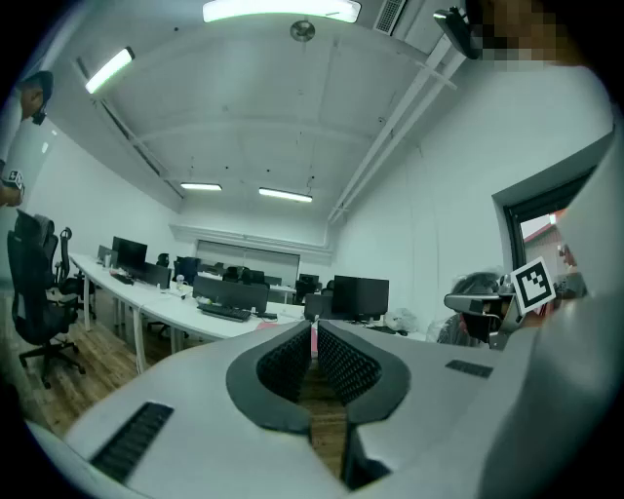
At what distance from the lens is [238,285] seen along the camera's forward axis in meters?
1.30

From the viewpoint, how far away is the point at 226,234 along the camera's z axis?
3.77 metres

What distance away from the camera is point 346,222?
386.4 centimetres

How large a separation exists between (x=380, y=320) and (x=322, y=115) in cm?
292.7

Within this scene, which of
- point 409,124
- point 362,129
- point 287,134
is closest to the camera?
point 409,124

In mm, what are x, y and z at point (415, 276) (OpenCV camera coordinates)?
(1032, 284, 1326)

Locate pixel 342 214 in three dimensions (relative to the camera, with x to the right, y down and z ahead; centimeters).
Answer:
(80.0, -97.9, 415.7)

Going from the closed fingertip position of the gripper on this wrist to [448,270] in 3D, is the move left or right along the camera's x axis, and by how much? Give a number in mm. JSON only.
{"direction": "right", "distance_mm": 1089}

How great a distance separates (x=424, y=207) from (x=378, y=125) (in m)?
1.58

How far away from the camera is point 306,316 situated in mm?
1338

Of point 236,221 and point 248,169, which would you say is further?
point 236,221

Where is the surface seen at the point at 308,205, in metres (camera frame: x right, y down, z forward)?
(-0.193, -1.305, 4.297)

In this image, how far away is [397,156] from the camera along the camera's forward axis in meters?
1.81

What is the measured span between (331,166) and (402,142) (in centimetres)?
146.6

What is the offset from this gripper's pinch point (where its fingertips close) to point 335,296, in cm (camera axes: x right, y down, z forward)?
(18.3, 38.9, 119.5)

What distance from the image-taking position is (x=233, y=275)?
2.76 m

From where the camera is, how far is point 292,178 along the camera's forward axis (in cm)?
333.9

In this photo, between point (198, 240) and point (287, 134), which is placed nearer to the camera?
point (287, 134)

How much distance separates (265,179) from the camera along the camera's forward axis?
11.059ft

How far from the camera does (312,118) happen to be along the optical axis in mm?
1869

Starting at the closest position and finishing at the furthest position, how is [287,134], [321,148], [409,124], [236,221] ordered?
[409,124], [287,134], [321,148], [236,221]

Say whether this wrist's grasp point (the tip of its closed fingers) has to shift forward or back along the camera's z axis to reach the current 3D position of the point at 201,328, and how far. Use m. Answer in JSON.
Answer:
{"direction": "forward", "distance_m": 0.599}

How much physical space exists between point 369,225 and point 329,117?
193.4 cm

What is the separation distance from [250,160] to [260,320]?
3160 mm

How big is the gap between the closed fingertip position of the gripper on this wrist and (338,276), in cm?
127.3

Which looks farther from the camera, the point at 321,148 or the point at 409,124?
the point at 321,148

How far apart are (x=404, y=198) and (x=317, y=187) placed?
2328 mm
